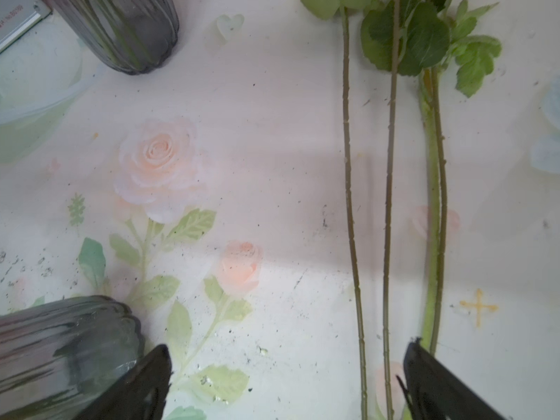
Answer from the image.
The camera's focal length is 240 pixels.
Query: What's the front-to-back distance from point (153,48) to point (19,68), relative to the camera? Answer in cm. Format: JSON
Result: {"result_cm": 6.5}
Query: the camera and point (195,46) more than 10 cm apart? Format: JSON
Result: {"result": true}
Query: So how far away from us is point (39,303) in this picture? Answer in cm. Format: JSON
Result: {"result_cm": 25.5}
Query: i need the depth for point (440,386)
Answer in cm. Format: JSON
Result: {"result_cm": 6.9}
